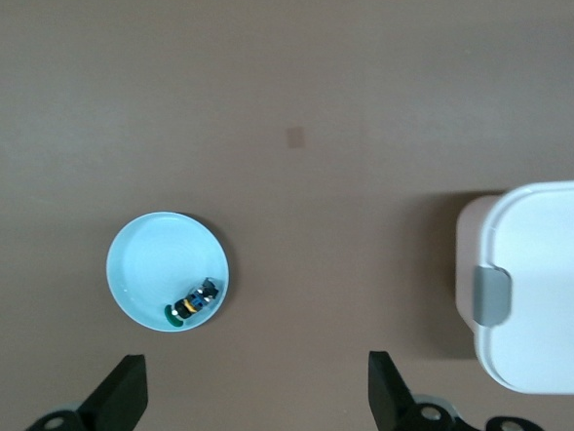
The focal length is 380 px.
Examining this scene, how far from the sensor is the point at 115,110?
55.2 centimetres

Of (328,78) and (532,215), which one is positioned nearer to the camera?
(532,215)

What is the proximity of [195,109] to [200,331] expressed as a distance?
1.108 feet

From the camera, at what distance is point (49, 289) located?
59.3 centimetres

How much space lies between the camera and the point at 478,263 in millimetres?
418

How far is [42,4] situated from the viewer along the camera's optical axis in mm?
537

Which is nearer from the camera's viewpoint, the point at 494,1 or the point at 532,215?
the point at 532,215

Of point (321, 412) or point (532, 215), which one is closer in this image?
point (532, 215)

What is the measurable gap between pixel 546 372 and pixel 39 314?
0.710 metres

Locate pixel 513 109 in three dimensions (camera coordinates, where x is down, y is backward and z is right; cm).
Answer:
(-14.8, -52.7, 31.6)

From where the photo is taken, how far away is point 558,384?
0.415 meters

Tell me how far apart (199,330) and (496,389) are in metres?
0.471

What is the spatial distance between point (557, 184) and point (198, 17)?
0.495m

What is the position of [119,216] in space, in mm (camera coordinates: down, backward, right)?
(2, -573, -256)

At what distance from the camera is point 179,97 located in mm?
545

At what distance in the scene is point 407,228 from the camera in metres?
0.555

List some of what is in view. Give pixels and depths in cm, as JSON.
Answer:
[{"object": "plate", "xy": [144, 262], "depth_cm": 57.6}]

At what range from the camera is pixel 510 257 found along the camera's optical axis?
0.403m
